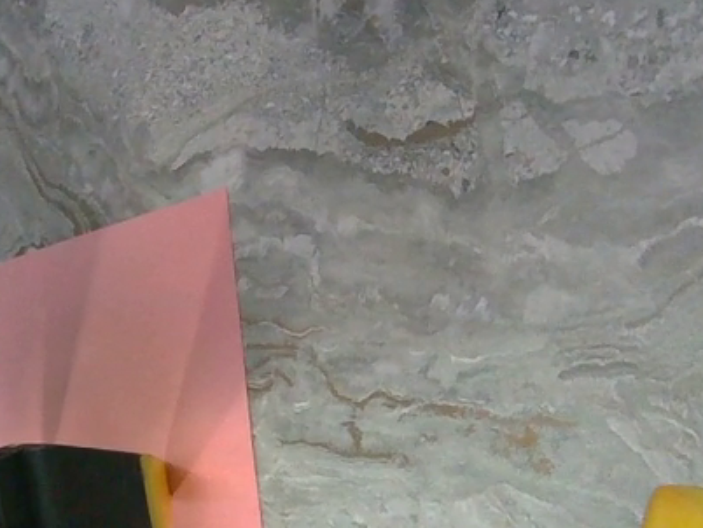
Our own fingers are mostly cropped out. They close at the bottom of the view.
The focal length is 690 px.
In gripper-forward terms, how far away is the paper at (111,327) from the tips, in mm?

172 mm

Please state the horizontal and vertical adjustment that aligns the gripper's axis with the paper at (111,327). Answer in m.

0.078 m to the left / 0.069 m down

